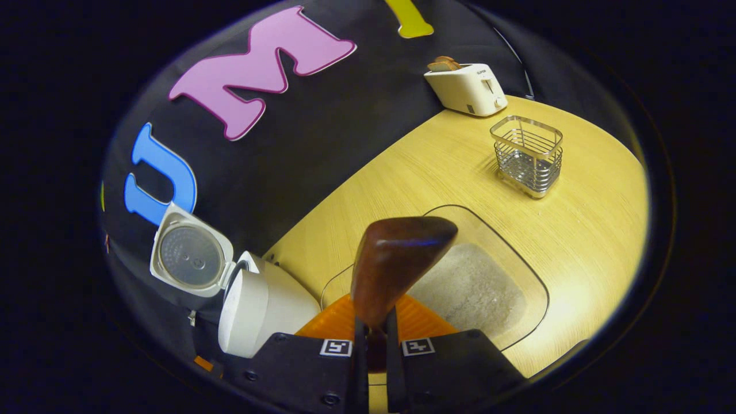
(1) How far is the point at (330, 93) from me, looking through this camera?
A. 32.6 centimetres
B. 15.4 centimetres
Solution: A
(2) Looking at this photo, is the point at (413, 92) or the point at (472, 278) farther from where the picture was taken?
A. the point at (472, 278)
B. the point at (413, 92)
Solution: B
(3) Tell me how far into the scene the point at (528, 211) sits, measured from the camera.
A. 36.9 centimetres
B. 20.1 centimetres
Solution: B
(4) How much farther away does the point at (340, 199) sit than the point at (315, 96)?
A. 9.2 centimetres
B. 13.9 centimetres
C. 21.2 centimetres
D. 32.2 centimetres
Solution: C
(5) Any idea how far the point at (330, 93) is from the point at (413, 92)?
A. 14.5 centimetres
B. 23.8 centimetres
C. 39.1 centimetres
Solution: B
